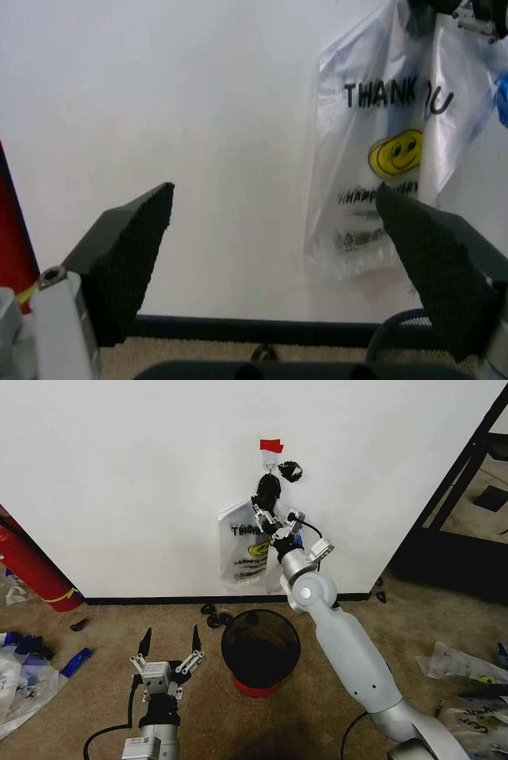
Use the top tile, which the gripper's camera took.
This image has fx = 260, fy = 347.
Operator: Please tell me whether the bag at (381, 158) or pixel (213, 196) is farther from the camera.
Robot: Pixel (213, 196) is the more distant one.
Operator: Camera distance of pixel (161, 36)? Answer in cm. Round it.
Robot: Roughly 45 centimeters.
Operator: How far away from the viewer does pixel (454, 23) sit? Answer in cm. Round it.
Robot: Estimated at 37 centimeters.
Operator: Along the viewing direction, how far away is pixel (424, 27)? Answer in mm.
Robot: It's roughly 393 millimeters from the lens.
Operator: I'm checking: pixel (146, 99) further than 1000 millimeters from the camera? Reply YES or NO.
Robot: NO
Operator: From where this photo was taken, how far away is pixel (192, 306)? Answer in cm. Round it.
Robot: Estimated at 60 centimeters.
